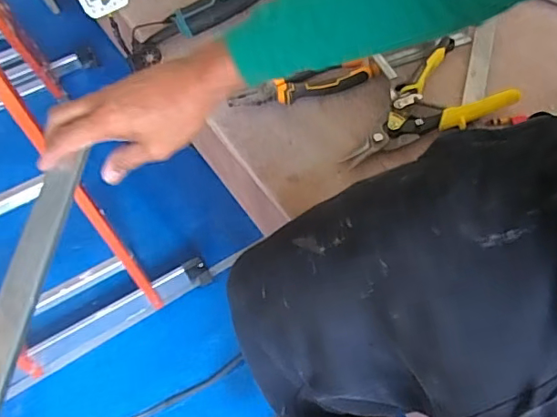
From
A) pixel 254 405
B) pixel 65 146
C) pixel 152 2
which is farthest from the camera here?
pixel 254 405

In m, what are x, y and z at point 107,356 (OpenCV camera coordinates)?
(-0.391, 0.339, 1.233)

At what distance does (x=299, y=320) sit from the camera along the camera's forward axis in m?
0.498

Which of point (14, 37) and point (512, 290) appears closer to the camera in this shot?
point (512, 290)

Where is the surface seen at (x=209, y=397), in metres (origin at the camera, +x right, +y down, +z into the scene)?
(-0.151, 0.416, 1.175)

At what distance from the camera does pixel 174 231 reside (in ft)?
4.466

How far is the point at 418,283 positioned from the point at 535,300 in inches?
3.85

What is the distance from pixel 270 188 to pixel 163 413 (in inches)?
29.56

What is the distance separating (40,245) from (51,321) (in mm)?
758

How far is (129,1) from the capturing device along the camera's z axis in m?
0.766

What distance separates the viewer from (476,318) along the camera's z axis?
0.445m

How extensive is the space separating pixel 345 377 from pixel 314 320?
6.9 cm

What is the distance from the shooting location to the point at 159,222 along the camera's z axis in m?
1.340

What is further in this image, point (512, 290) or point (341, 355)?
point (341, 355)

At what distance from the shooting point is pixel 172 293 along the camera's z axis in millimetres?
1266

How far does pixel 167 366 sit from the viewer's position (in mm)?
1238

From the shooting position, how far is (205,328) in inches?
49.35

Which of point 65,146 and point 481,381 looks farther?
point 65,146

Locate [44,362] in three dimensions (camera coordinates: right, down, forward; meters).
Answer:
(-0.521, 0.344, 1.210)

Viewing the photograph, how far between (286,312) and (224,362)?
0.785m

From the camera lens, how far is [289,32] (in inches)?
16.76

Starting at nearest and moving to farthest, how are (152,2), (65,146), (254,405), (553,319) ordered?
(553,319) < (65,146) < (152,2) < (254,405)

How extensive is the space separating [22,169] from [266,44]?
116.7 centimetres
